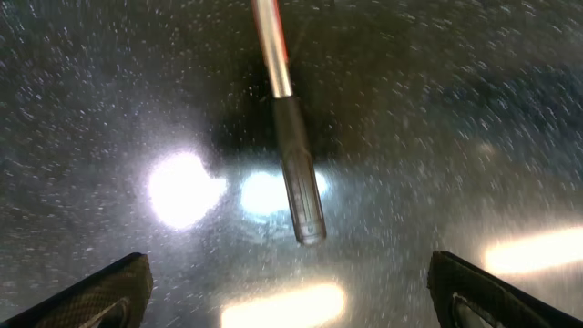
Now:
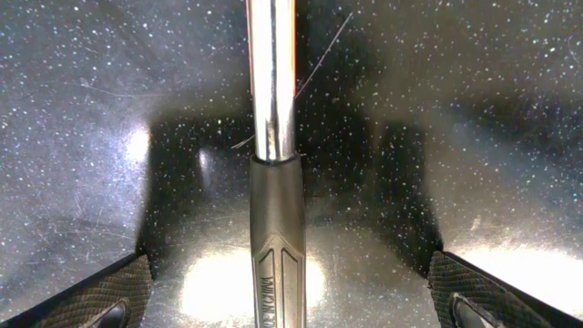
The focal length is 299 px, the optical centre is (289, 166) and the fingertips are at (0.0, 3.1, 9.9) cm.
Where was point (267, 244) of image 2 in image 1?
[289, 148]
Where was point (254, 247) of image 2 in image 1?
[282, 153]
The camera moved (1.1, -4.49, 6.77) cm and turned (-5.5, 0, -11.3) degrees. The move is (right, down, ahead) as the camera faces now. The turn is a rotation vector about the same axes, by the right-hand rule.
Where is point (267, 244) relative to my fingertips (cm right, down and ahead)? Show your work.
Same point in image 1: (289, 148)
Lens distortion: small
Corrected for the turn = (289, 148) rotated by (5.5, 0, 11.3) degrees = (295, 119)
Disparity in y = 119 − 244 = -125 px
Pixels from centre = 119 − 166 = -47 px
Depth = (focal length × move down − pixels from centre × move ahead) / disparity = (299 × (-4.49) − (-47) × 6.77) / (-125) = (-1342.51 − (-318.19)) / (-125) = -1024.32 / (-125) = 8.2 cm
Right of the camera = (x − centre x) × depth / focal length = (267 − 289) × 8.2 / 299 = -0.6 cm
Down from the camera = (y − centre y) × depth / focal length = (244 − 166) × 8.2 / 299 = 2.1 cm
From the fingertips = (right, down, depth) − fingertips = (-0.6, 2.1, 8.2) − (0.0, 3.1, 9.9) = (-0.6, -1.0, -1.7) cm
If I closed now, would that point be between the fingertips? maybe
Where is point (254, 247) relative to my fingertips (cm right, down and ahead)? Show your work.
Same point in image 1: (282, 153)
Lens distortion: small
Corrected for the turn = (282, 153) rotated by (5.5, 0, 11.3) degrees = (287, 123)
Disparity in y = 123 − 247 = -124 px
Pixels from centre = 123 − 166 = -43 px
Depth = (focal length × move down − pixels from centre × move ahead) / disparity = (299 × (-4.49) − (-43) × 6.77) / (-124) = (-1342.51 − (-291.11)) / (-124) = -1051.4 / (-124) = 8.5 cm
Right of the camera = (x − centre x) × depth / focal length = (254 − 289) × 8.5 / 299 = -1.0 cm
Down from the camera = (y − centre y) × depth / focal length = (247 − 166) × 8.5 / 299 = 2.3 cm
From the fingertips = (right, down, depth) − fingertips = (-1.0, 2.3, 8.5) − (0.0, 3.1, 9.9) = (-1.0, -0.8, -1.4) cm
If I closed now, would that point be between the fingertips? maybe
